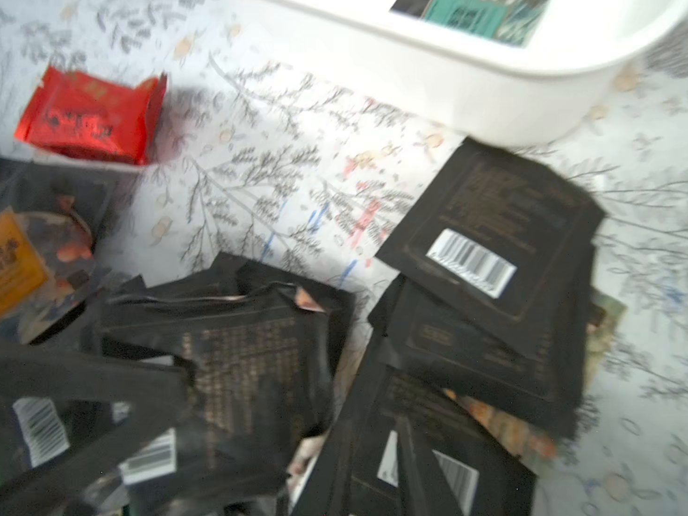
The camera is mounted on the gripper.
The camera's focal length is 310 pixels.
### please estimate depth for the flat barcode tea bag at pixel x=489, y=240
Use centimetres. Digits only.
14.1

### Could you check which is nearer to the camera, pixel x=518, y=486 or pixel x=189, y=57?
pixel x=518, y=486

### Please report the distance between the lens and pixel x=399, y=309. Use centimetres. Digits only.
14.3

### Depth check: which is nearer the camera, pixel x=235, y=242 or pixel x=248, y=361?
pixel x=248, y=361

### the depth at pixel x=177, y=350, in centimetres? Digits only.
11.3

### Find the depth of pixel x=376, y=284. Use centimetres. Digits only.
16.2

